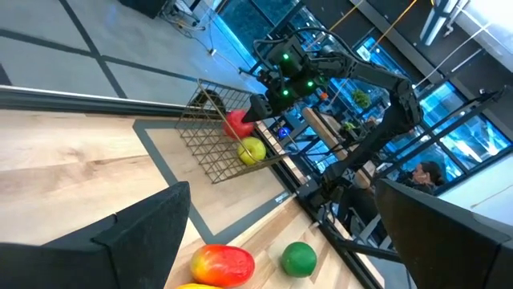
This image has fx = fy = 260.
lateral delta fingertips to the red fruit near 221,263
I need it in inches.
2.5 inches to the left.
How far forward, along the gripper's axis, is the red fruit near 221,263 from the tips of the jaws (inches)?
7.3 inches.
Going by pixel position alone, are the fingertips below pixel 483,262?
No.
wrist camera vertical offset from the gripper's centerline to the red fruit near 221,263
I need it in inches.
8.6 inches down.
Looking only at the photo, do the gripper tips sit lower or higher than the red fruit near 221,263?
Higher.
